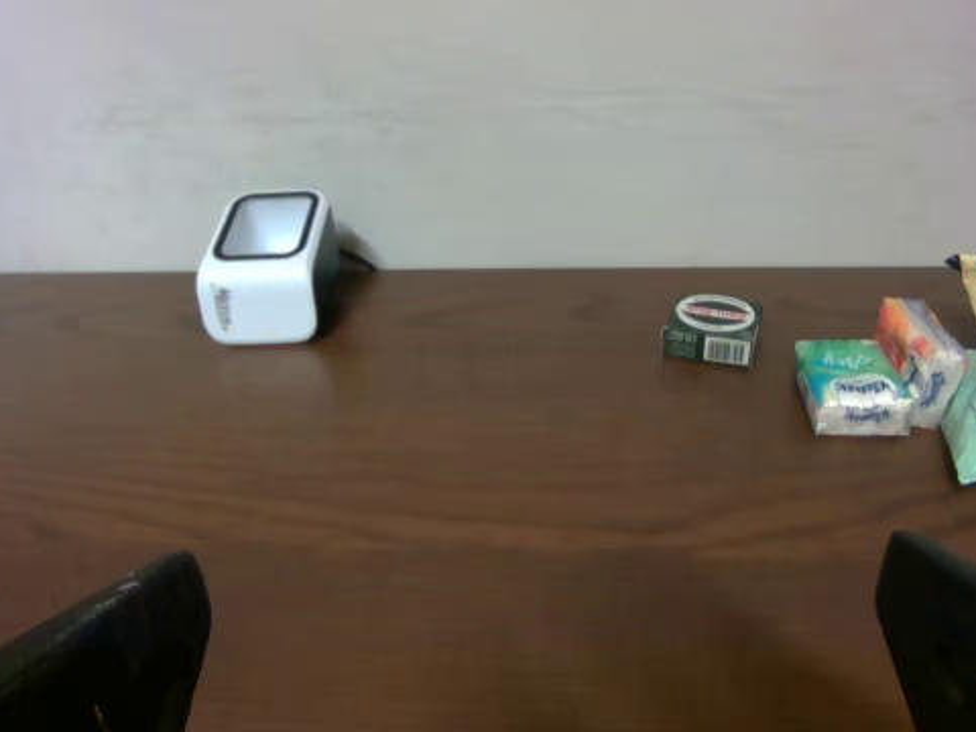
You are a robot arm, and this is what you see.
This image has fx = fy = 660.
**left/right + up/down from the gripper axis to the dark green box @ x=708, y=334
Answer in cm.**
12.1 centimetres right; 9.9 centimetres down

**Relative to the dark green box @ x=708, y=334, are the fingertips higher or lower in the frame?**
lower

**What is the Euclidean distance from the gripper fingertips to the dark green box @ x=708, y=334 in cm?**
about 38.4 centimetres

